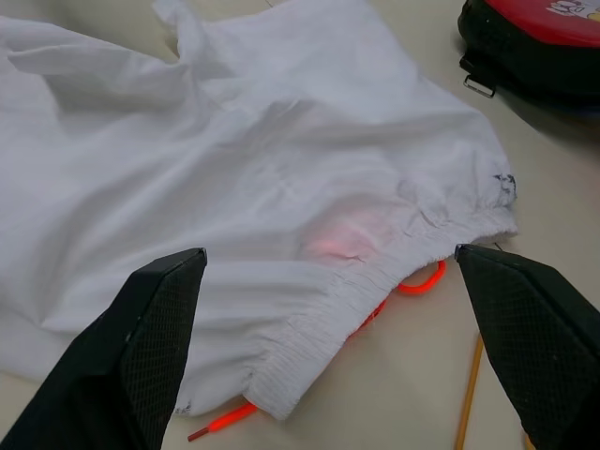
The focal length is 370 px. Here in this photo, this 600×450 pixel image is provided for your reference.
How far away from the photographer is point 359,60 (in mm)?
371

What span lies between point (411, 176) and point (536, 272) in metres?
0.23

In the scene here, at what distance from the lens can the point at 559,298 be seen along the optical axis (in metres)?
0.07

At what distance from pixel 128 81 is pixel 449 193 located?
0.879ft

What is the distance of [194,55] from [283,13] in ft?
0.45

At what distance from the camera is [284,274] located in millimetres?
230

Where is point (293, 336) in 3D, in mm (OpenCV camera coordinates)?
(-2, 68, 227)

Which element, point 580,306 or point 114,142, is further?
point 114,142

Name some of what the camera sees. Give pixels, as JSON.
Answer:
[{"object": "orange-red cord", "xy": [424, 287]}]

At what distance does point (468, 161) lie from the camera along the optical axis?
0.33 meters

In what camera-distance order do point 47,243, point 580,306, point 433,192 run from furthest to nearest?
point 433,192 > point 47,243 > point 580,306

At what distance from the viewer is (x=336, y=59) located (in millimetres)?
363

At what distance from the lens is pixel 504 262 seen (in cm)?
8.2

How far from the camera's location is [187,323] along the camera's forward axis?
0.09 metres

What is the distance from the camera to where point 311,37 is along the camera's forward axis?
1.245ft

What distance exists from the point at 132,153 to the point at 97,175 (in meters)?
0.03

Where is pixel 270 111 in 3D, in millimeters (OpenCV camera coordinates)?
(-21, -88, 288)

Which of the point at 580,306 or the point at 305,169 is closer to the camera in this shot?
the point at 580,306
